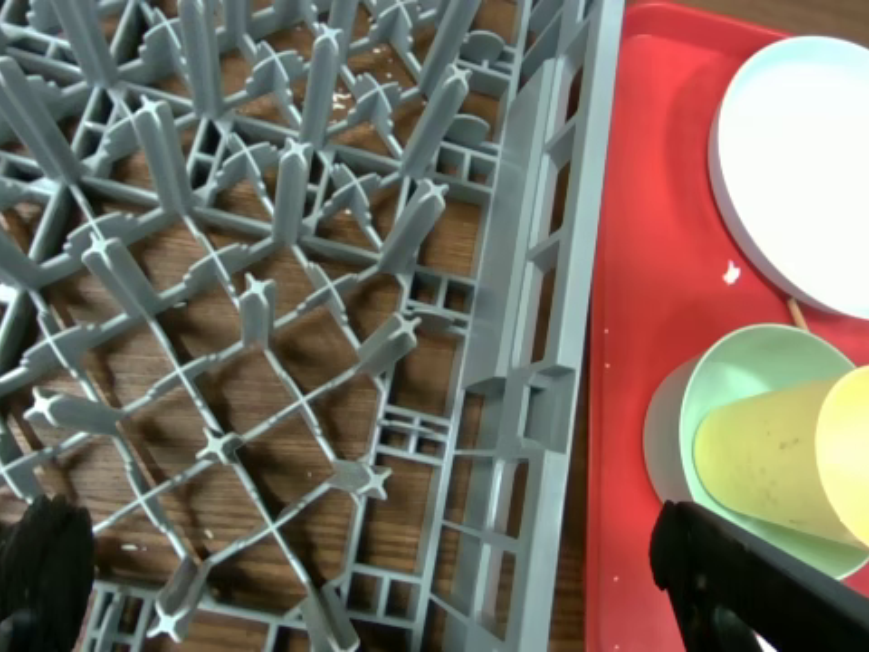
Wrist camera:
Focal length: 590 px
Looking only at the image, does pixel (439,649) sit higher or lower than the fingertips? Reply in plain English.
Pixel (439,649) is lower in the image.
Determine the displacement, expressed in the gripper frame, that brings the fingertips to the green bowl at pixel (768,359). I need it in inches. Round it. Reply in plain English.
The gripper should go 8 in to the right, 3 in down and 8 in forward.
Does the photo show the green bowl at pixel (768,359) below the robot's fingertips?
No.
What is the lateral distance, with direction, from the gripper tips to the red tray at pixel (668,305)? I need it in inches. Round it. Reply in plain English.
Maybe 6 in to the right.
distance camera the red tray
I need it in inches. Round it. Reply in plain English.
Looks like 13 in.
